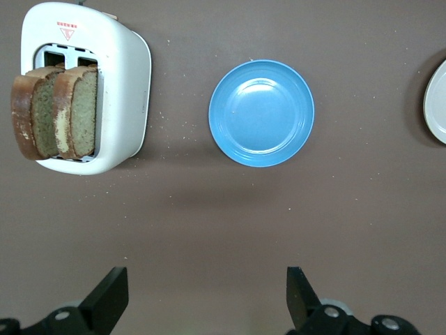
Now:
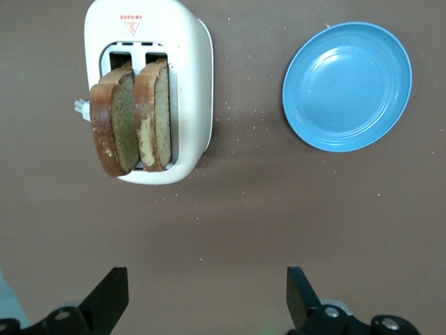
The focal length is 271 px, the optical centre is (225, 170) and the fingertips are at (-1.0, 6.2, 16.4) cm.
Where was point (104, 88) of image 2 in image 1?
[29, 79]
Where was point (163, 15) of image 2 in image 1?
[96, 28]
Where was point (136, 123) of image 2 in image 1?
[53, 113]
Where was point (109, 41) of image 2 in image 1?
[44, 41]
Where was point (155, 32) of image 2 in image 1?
[88, 40]
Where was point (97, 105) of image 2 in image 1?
[18, 92]
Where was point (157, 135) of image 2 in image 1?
[74, 126]
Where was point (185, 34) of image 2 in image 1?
[115, 47]
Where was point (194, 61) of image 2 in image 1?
[121, 70]
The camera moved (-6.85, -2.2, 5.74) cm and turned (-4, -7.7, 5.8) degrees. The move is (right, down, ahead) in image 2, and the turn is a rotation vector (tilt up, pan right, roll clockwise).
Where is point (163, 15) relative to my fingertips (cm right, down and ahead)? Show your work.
Match in image 1: (96, 28)
Lens distortion: small
Without the rotation = (96, 28) rotated by (4, 7.7, -5.8) degrees = (120, 24)
Disparity in x = 120 - 163 = -43 px
Pixels from centre = 120 - 225 = -105 px
Depth = (focal length * move right - pixels from centre * move ahead) / disparity = (271 * (-6.85) - (-105) * 5.74) / (-43) = (-1856.35 - (-602.7)) / (-43) = -1253.65 / (-43) = 29.2 cm
Right of the camera ~ -6.8 cm
Down from the camera ~ -16.8 cm
From the fingertips = (right, down, depth) - fingertips = (-6.8, -16.8, 29.2) - (-1.0, 6.2, 16.4) = (-5.8, -23.0, 12.8) cm
Between the fingers? no
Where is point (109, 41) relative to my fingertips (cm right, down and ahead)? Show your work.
Match in image 1: (44, 41)
Lens distortion: small
Without the rotation = (44, 41) rotated by (4, 7.7, -5.8) degrees = (76, 45)
Disparity in x = 76 - 109 = -33 px
Pixels from centre = 76 - 225 = -149 px
Depth = (focal length * move right - pixels from centre * move ahead) / disparity = (271 * (-6.85) - (-149) * 5.74) / (-33) = (-1856.35 - (-855.26)) / (-33) = -1001.09 / (-33) = 30.3 cm
Right of the camera ~ -13.2 cm
Down from the camera ~ -14.6 cm
From the fingertips = (right, down, depth) - fingertips = (-13.2, -14.6, 30.3) - (-1.0, 6.2, 16.4) = (-12.2, -20.8, 13.9) cm
Between the fingers? no
